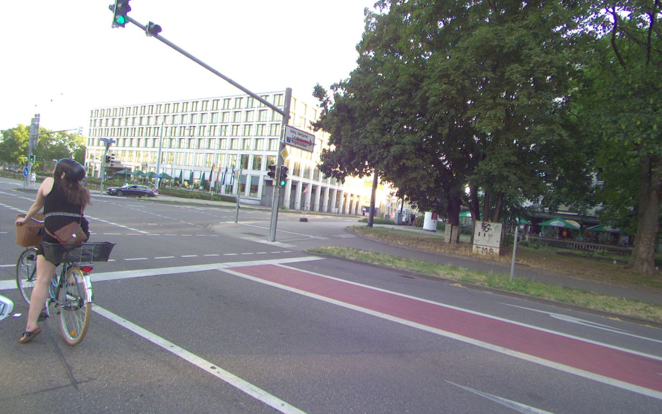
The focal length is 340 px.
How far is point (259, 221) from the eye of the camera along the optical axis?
25334 millimetres

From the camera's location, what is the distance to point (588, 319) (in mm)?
7496

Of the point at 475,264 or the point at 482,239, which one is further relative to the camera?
the point at 482,239

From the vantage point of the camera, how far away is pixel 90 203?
11.5 ft

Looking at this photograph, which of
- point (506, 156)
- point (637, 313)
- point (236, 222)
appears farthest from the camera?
point (236, 222)

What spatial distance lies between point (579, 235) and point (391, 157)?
40449 mm

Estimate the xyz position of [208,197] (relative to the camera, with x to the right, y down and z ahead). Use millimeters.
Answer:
(-21748, -3154, 59849)

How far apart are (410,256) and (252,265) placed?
7935mm

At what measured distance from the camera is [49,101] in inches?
767

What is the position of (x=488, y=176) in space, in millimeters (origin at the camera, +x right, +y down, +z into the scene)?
(5853, -1444, 12760)

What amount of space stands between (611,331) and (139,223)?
1634 cm

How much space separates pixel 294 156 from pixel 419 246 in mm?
58016

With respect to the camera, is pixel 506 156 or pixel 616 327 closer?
pixel 616 327

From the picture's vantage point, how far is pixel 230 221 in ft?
72.6

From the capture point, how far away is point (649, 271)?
555 inches

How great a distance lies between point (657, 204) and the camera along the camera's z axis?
13862 millimetres

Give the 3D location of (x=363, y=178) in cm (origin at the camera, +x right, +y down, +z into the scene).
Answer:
(167, -200, 1846)

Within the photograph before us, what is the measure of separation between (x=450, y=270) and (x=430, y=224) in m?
26.1

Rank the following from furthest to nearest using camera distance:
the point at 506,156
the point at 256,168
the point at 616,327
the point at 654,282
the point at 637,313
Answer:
the point at 256,168 > the point at 654,282 > the point at 506,156 > the point at 637,313 > the point at 616,327

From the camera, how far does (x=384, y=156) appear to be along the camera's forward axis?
1426 centimetres

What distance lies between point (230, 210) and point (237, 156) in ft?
151

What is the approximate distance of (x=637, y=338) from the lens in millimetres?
6344

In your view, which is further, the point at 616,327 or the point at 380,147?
the point at 380,147
